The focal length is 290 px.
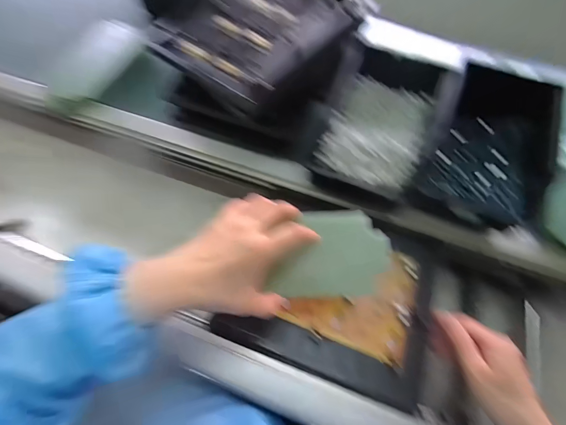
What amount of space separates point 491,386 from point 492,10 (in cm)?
61.5

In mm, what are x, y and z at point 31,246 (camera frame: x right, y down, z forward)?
(-429, 58, 497)

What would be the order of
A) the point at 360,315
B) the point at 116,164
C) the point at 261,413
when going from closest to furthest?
the point at 261,413 → the point at 360,315 → the point at 116,164

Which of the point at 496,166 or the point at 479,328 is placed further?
the point at 496,166

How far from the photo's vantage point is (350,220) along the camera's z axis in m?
0.363

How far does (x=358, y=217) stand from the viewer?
14.07 inches

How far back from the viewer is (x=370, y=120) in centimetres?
46.9

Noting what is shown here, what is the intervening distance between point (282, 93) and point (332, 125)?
93 millimetres

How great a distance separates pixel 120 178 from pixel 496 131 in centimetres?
81.0

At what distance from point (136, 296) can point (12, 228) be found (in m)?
0.511

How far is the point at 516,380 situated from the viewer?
281 mm

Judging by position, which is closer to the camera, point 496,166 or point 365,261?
point 365,261

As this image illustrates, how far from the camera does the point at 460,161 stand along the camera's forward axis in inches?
17.81

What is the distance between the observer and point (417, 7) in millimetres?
668

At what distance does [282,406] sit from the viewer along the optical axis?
323mm

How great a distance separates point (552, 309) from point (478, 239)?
219mm

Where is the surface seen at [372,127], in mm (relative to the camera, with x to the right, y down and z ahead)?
(142, -134, 464)

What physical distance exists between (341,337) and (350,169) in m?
0.236

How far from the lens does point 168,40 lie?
458 millimetres

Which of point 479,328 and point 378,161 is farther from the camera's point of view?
point 378,161

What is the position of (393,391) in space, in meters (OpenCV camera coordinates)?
(0.130, 0.209, 0.342)

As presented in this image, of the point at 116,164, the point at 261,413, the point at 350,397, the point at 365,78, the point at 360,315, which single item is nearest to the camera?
the point at 261,413

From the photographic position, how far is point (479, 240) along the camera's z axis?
43.2 centimetres
